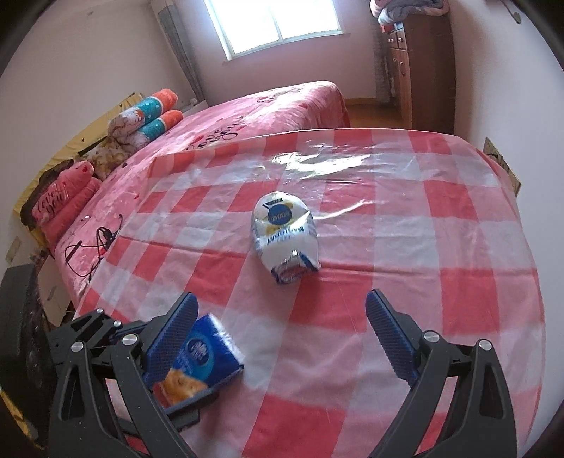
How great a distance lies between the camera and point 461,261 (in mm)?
134

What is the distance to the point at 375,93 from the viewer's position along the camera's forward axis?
182.5 cm

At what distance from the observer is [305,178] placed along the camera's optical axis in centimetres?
25.5

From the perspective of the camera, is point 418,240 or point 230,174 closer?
point 418,240

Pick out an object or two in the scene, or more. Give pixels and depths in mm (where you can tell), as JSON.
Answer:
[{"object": "wrapper", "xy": [284, 236], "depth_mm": 175}, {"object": "tissue pack", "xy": [197, 363], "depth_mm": 132}, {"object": "wooden cabinet", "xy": [420, 70], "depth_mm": 785}, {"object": "cable", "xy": [95, 247]}, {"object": "pink bed", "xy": [264, 109], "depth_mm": 901}]

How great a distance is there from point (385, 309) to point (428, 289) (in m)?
0.076

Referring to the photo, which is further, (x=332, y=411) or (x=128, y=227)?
(x=128, y=227)

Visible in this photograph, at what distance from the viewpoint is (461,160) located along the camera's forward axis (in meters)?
0.197

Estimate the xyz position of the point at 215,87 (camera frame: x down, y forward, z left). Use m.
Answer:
(-1.918, 2.275, 0.903)

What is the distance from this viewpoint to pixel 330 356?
0.126 meters

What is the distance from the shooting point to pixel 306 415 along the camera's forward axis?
10.2 centimetres

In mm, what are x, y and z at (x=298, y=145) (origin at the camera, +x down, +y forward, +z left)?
(-132, 307, -21)

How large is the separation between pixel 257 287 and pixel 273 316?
30mm

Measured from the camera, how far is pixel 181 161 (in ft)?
1.336

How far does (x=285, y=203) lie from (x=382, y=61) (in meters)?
2.280

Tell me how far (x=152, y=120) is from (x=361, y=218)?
207.9 cm

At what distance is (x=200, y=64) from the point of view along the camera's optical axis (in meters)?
2.050

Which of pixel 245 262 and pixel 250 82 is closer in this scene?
pixel 245 262
